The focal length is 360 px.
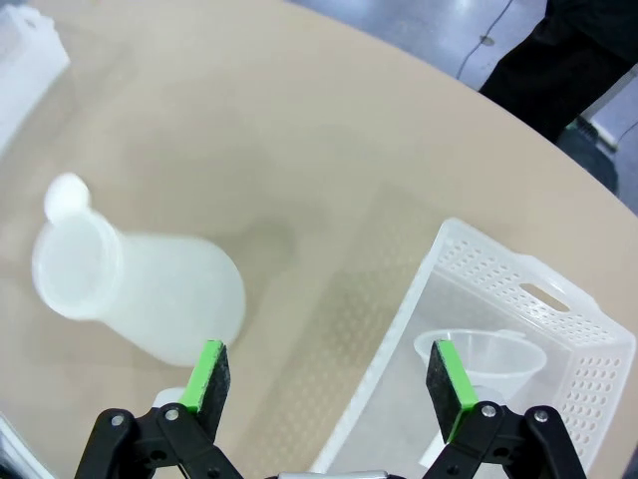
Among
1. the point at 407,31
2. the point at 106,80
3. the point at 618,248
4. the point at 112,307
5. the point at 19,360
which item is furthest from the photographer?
the point at 407,31

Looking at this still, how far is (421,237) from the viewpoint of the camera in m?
0.308

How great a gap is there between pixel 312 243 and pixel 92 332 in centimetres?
22.6

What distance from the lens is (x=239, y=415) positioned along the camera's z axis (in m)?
0.274

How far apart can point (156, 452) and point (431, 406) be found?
249 mm

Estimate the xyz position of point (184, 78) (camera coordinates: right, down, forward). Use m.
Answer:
(-0.146, -0.178, 0.341)

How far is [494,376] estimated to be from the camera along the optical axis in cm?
27.9

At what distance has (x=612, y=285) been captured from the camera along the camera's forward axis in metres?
0.298

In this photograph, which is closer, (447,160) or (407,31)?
(447,160)

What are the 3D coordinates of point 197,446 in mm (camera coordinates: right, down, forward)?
(-31, 51, 78)

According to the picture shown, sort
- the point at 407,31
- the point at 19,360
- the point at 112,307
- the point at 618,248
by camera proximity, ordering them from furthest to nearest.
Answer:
the point at 407,31, the point at 618,248, the point at 19,360, the point at 112,307

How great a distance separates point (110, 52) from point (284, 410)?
45.1 cm

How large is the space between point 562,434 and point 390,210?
25.5cm

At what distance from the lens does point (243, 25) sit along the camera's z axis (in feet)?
1.172

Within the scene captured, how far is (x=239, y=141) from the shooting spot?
325 mm

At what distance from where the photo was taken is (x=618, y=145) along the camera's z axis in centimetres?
126.1

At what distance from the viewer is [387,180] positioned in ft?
1.046

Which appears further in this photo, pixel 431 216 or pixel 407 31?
pixel 407 31

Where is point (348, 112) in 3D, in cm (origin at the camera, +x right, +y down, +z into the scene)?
(2.7, -12.8, 33.3)

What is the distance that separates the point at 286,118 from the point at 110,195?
191 millimetres

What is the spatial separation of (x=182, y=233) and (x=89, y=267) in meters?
0.178

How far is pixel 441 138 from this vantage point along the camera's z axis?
1.082 ft
